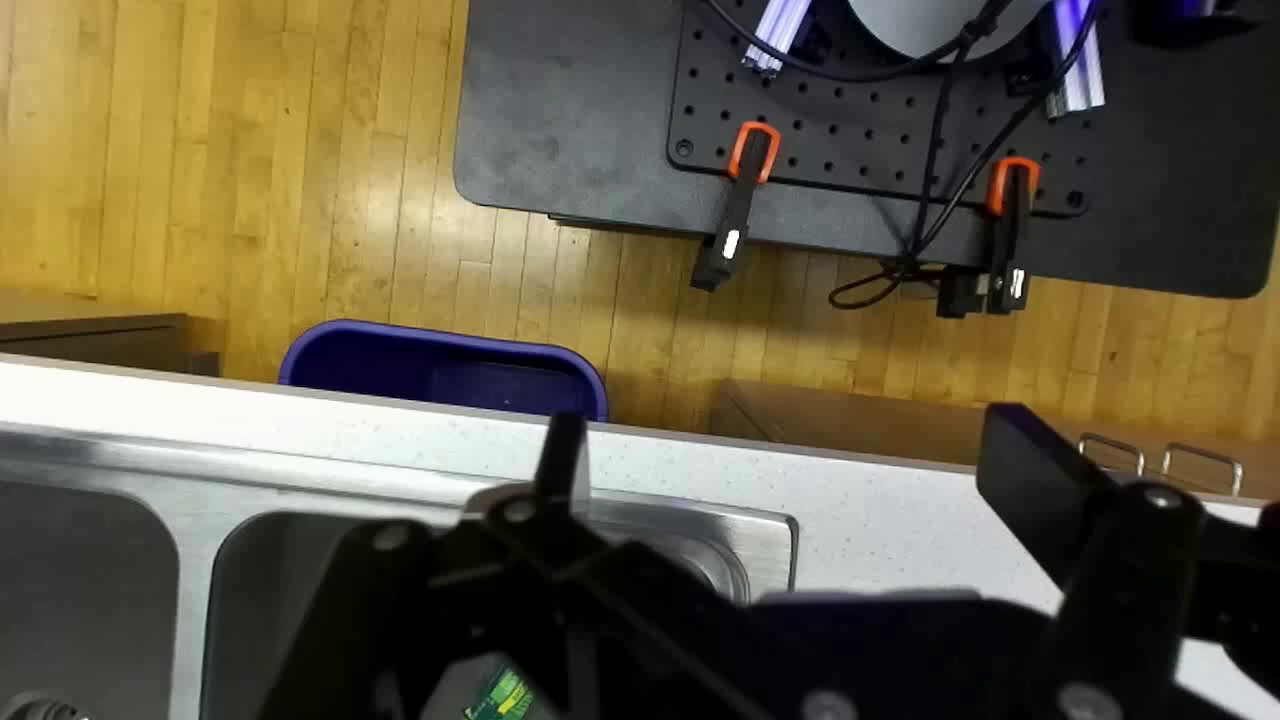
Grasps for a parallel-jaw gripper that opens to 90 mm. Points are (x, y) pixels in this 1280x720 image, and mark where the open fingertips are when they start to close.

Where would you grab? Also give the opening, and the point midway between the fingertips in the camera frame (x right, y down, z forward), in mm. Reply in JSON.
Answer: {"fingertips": [[710, 194], [761, 211]], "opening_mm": 38, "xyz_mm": [63, -104, 511]}

